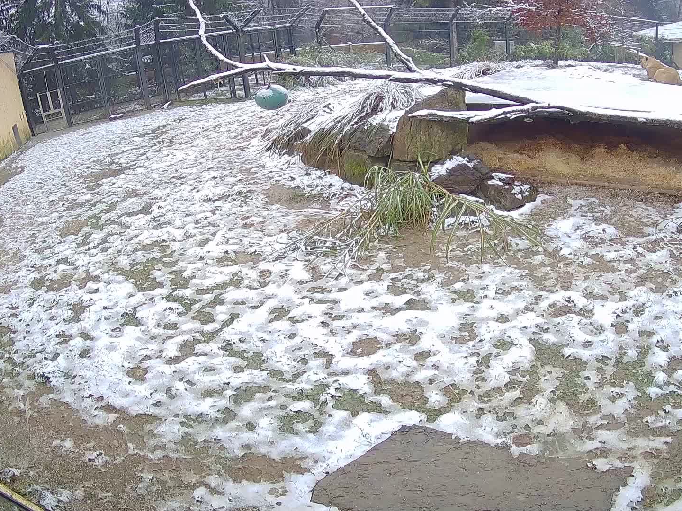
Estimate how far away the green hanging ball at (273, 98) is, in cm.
623.0
